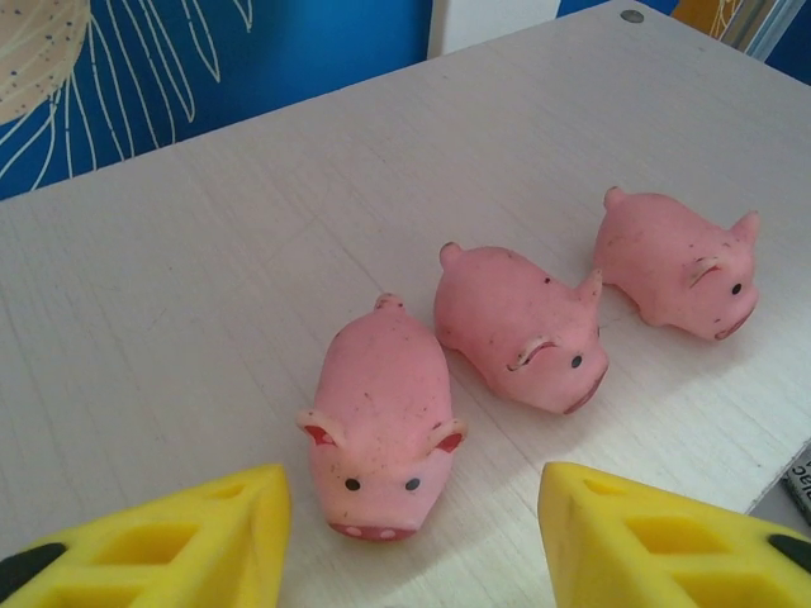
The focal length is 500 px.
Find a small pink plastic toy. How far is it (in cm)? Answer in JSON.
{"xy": [525, 328], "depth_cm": 11.1}
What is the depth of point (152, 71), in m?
0.306
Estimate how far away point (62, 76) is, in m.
0.285
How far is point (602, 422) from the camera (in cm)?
12.5
